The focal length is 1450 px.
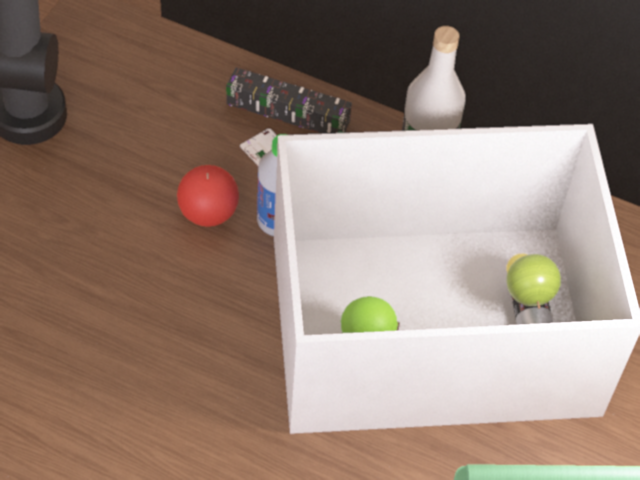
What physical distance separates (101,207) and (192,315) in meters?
0.22

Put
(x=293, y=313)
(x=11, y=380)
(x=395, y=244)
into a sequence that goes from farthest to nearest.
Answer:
1. (x=395, y=244)
2. (x=11, y=380)
3. (x=293, y=313)

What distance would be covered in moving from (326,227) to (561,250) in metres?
0.32

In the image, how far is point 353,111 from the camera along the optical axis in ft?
6.97

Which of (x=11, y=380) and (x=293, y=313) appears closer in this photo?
(x=293, y=313)

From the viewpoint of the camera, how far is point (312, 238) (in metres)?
1.98

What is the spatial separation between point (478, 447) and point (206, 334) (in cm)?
38.0

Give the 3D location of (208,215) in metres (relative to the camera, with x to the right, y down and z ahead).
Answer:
(-0.149, -0.033, 1.945)

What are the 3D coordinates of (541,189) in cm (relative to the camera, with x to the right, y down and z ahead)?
(29.5, -6.7, 193.7)

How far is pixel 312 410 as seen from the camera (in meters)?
1.77

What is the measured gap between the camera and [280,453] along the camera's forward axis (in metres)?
1.80

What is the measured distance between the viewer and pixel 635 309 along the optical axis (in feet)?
5.54

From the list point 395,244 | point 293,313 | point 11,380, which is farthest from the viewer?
point 395,244

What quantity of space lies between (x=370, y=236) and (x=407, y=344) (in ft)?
1.16

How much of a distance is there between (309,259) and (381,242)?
0.10 meters

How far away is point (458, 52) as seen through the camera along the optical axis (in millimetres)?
2380

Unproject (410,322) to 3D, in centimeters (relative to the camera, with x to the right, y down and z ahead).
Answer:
(11.9, 10.9, 191.8)

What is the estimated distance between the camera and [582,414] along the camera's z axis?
1845 mm

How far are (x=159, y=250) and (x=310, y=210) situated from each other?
21.5 cm

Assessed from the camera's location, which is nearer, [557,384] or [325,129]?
[557,384]

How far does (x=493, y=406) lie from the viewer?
180.7cm

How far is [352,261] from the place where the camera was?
1.97 meters

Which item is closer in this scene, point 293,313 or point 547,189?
point 293,313
